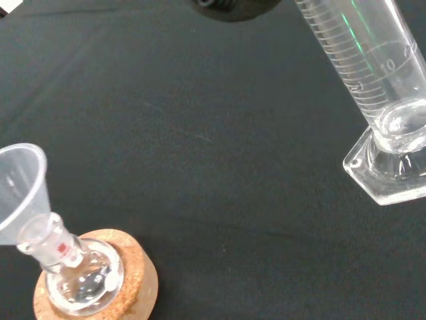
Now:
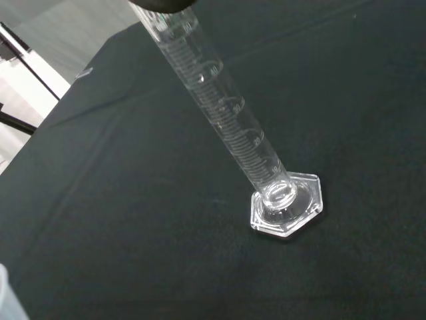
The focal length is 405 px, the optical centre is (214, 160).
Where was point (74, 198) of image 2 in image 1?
[50, 98]
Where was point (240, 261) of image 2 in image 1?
[216, 192]
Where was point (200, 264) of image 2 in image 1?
[178, 187]
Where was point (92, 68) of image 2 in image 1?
out of view
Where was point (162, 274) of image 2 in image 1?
[140, 188]
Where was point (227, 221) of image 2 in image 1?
[209, 156]
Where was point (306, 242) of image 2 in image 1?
[277, 189]
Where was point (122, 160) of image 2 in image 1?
[107, 74]
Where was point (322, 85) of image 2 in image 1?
[316, 56]
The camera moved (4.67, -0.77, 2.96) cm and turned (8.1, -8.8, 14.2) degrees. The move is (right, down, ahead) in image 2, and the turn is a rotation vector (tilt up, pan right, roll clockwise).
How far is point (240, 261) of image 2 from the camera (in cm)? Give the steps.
In image 1: (216, 192)
Lens distortion: small
Without the rotation = (216, 192) rotated by (-8.1, 8.8, -14.2) degrees = (294, 242)
Disparity in x = 294 - 240 = 54 px
Pixels from centre = 294 - 214 = 80 px
Depth = (focal length × move right - pixels from centre × move ahead) / disparity = (405 × 4.67 - 80 × 2.96) / 54 = (1891.35 - 236.8) / 54 = 1654.55 / 54 = 30.6 cm
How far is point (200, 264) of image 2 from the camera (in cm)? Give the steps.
In image 1: (178, 187)
Lens distortion: small
Without the rotation = (178, 187) rotated by (-8.1, 8.8, -14.2) degrees = (255, 245)
Disparity in x = 255 - 200 = 55 px
Pixels from centre = 255 - 214 = 41 px
Depth = (focal length × move right - pixels from centre × move ahead) / disparity = (405 × 4.67 - 41 × 2.96) / 55 = (1891.35 - 121.36) / 55 = 1769.99 / 55 = 32.2 cm
